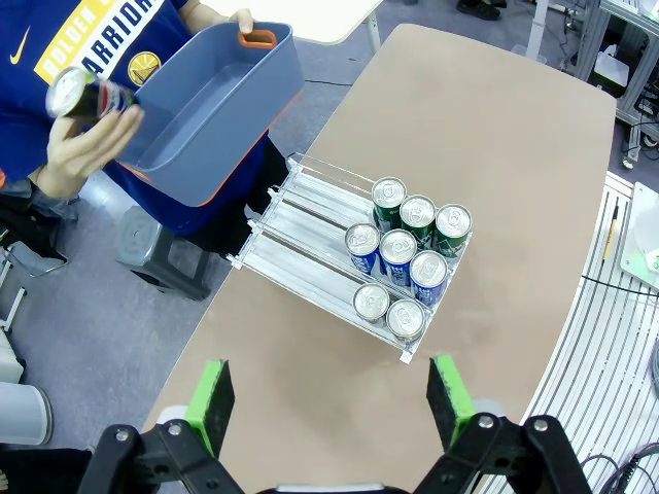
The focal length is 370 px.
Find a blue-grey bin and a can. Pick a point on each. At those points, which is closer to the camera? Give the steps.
Blue-grey bin: pixel (209, 133), depth ≈ 43.6 cm
Can: pixel (396, 244), depth ≈ 50.5 cm
Compare the depths: 43.6 < 50.5
Closer to the camera: blue-grey bin
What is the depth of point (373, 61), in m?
0.814
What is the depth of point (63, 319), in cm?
185.5
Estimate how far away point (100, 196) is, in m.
2.123
